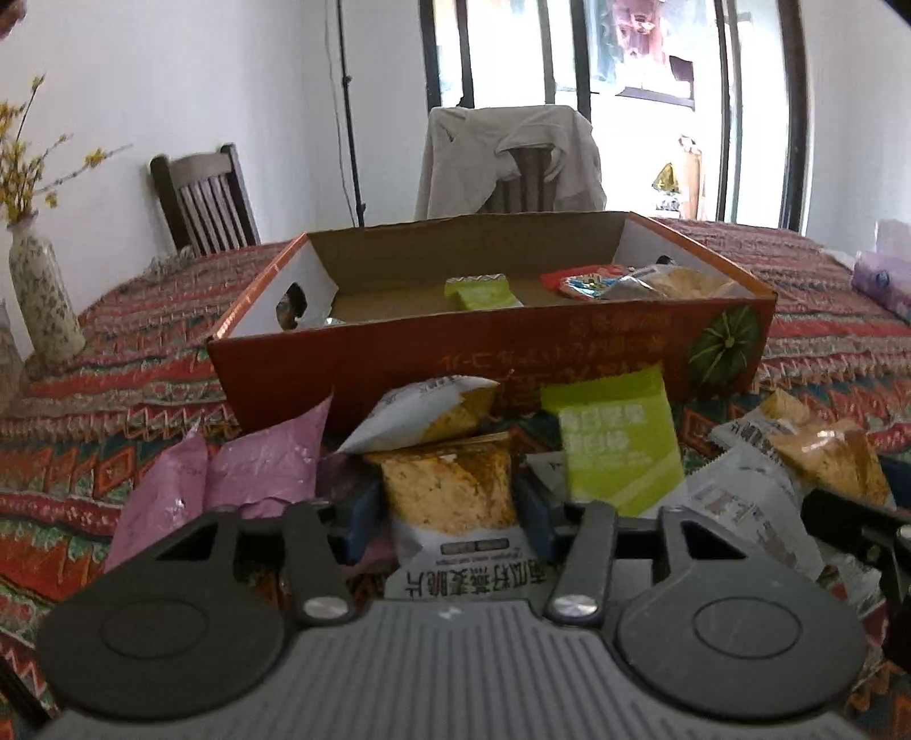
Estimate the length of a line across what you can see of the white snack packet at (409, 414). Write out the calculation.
Real span: about 5.5 cm
Opposite edges: (359, 425), (494, 398)
Apparent span = sqrt((494 - 359)^2 + (425 - 398)^2) = 138 px
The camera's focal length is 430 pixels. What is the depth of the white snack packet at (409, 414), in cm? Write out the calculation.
Distance = focal length * real span / apparent span = 430 * 5.5 / 138 = 17.1 cm
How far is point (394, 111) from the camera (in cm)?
164.8
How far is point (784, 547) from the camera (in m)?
0.127
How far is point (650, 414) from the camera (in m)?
0.153
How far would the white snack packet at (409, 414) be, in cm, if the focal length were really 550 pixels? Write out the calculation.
Distance = focal length * real span / apparent span = 550 * 5.5 / 138 = 21.9 cm
